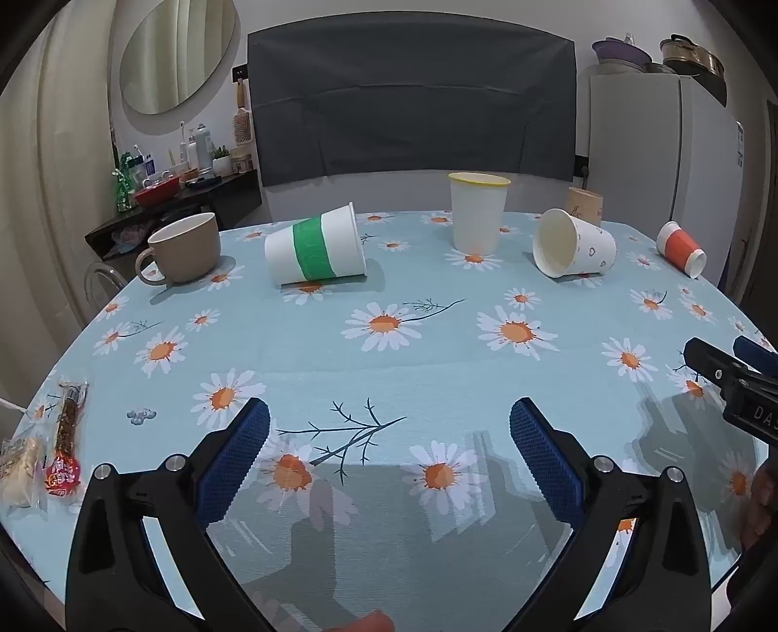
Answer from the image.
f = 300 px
With the gripper opened to 100 mm, will the green-banded paper cup at (x=322, y=246) fit between the fingers? (yes/no) -> yes
What's the distance to the tan mug at (x=185, y=249) from the camera position? Answer in mm. -> 287
Tell me the distance between the camera and the green-banded paper cup at (x=322, y=246). Answer in mm. -> 256
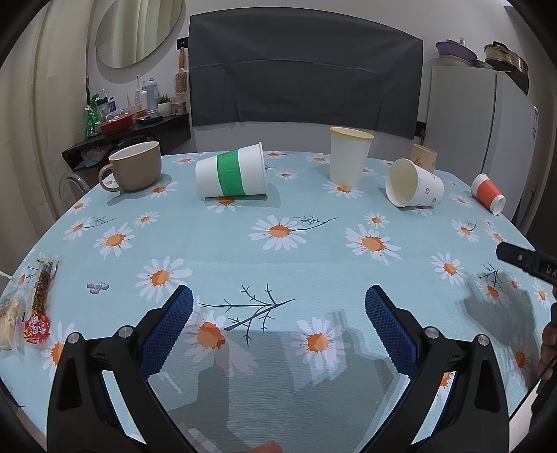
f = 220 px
What's the distance to the yellow-rimmed cup at (x=351, y=145) from the camera position? Answer in mm. -> 291
Tell me the distance between the camera and the beige mug at (x=422, y=156). Answer in mm. -> 302
